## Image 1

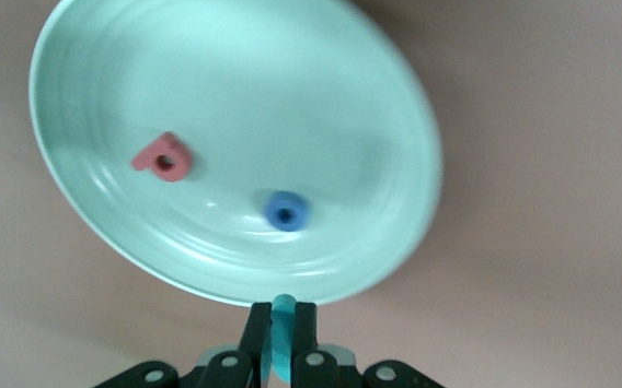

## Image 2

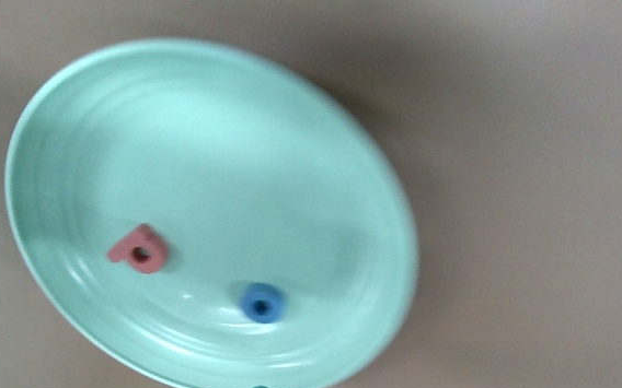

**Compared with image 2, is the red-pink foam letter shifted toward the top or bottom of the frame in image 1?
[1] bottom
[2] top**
2

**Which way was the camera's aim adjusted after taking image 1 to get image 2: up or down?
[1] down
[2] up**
2

